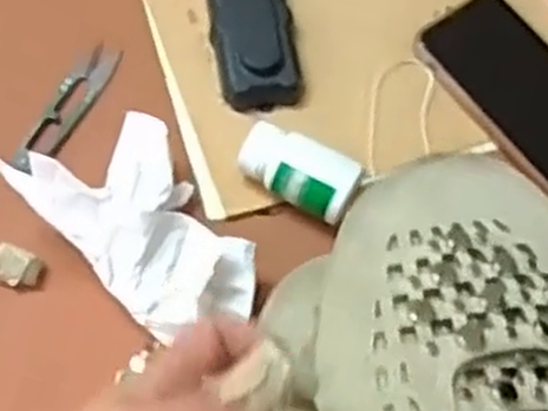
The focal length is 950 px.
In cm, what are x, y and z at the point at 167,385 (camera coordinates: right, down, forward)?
(-4.1, 6.9, 36.7)

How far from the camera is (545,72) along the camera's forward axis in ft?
2.039

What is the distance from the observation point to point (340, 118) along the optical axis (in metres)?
0.594

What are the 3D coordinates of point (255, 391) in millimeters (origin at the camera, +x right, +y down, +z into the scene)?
(-7, 67, 345)

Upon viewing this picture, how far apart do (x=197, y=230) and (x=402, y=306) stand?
0.130 metres

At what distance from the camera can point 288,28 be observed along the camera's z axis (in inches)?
23.77

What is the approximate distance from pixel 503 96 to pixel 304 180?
0.512 feet

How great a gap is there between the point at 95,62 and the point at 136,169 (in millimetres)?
103

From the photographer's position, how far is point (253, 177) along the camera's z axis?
558 mm

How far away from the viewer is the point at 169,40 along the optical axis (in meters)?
0.610

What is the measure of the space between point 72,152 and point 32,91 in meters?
0.050

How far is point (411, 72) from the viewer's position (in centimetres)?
61.0

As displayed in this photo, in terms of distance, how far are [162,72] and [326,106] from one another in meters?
0.107

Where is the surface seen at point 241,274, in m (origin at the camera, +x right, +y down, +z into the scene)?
(-0.018, 0.037, 0.521)

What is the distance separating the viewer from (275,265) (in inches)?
21.23

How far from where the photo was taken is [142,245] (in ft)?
1.634

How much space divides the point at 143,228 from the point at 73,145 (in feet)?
0.347

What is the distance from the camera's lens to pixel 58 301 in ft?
1.758
